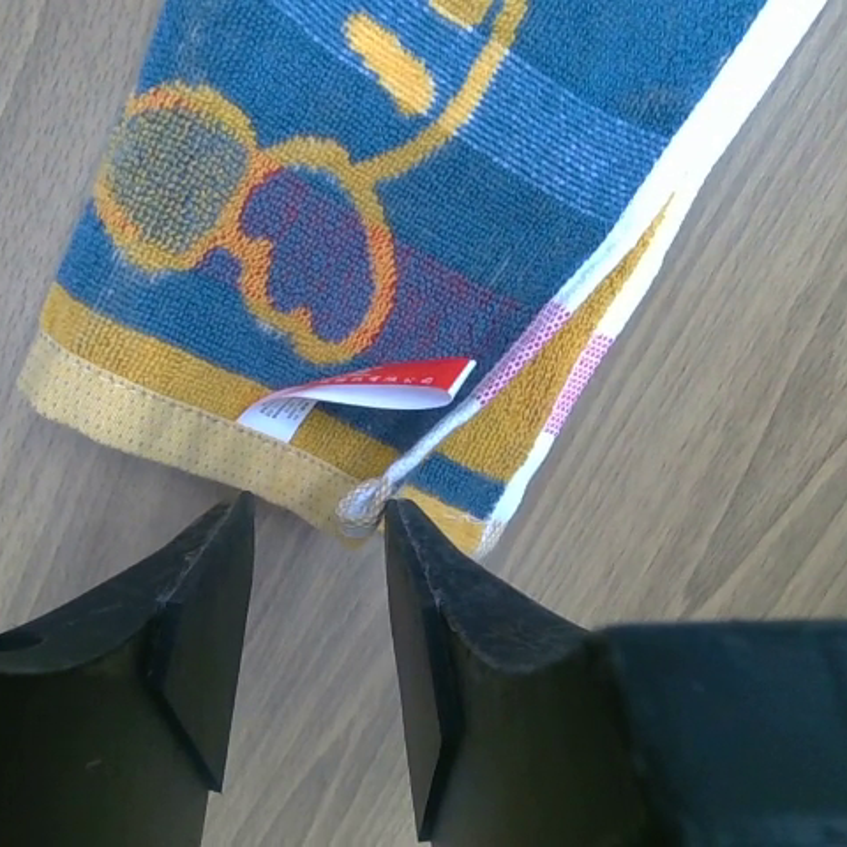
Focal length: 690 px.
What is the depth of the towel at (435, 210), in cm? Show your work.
Real size ~ 12.7 cm
Edge pixels: (134, 91), (643, 293)
Apparent size = sqrt((643 - 134)**2 + (293 - 91)**2) = 548 px
Distance = focal length * real size / apparent size = 690 * 12.7 / 548 = 16.0 cm
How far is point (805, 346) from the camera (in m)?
0.180
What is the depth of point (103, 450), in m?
0.180
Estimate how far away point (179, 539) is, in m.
0.116
